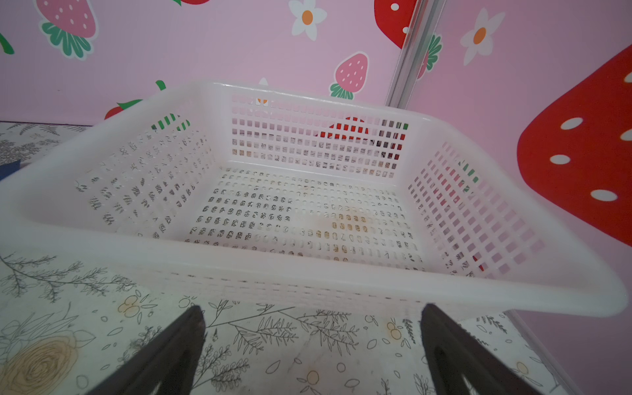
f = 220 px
What's the camera depth reading for the spot at pixel (401, 61)? Give it in m.
0.429 m.
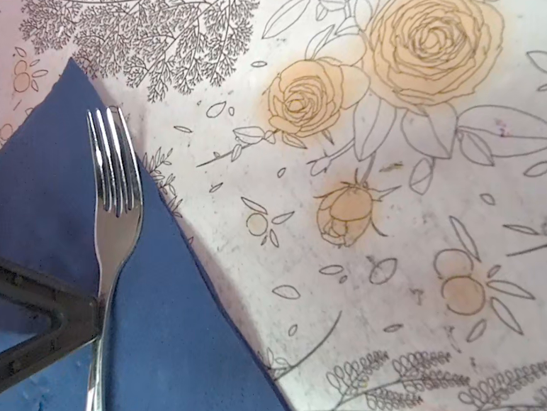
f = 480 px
What's the camera depth reading for the spot at pixel (81, 12)? Give it in m.
0.206 m.
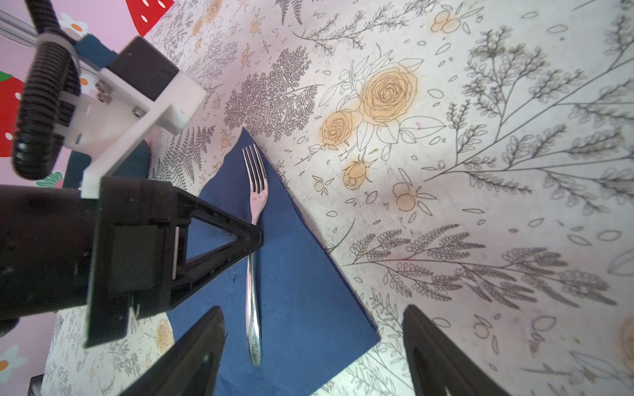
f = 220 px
What's the camera depth reading for the spot at pixel (529, 100)? Give it in m.
0.111 m.
